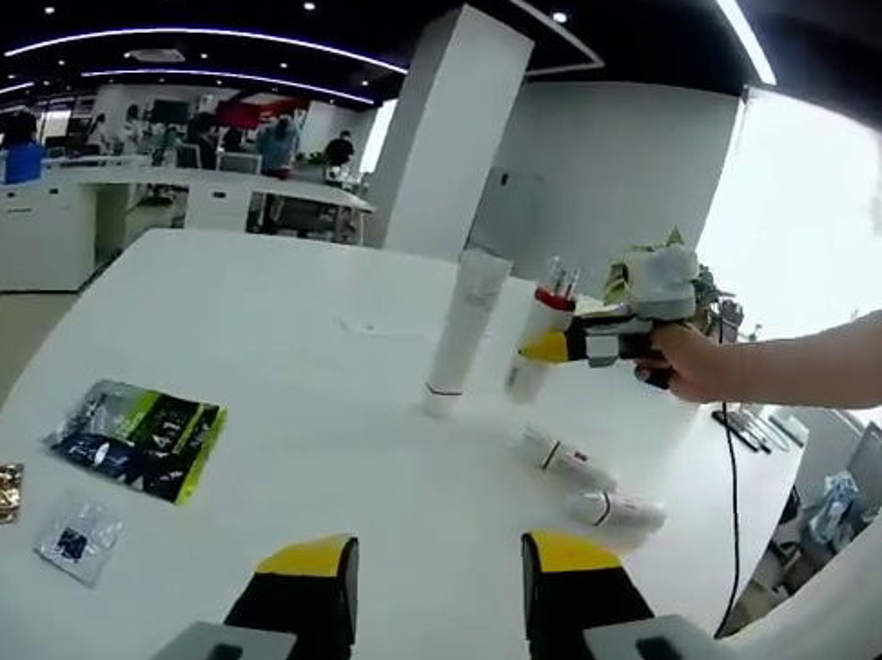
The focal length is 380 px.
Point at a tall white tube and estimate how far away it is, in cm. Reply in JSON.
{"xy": [465, 325], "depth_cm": 38.5}
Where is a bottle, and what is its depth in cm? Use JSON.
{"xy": [541, 312], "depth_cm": 37.0}
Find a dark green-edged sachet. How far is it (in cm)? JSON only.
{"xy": [137, 441], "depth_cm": 24.7}
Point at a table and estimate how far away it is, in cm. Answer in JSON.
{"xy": [291, 430], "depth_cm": 33.7}
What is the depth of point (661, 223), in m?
2.221
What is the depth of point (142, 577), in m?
0.160
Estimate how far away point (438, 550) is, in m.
0.269
